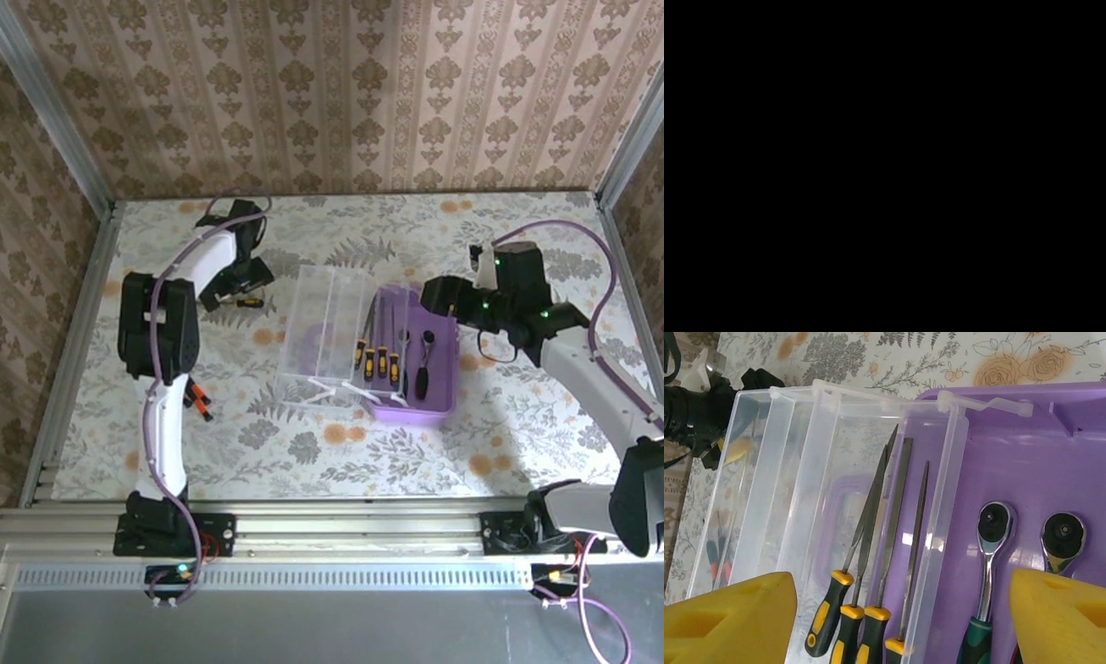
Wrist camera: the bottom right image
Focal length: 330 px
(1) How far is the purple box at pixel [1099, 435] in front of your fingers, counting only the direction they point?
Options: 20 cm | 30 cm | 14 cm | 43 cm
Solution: 14 cm
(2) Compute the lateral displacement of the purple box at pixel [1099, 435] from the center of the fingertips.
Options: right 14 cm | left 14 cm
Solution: right 14 cm
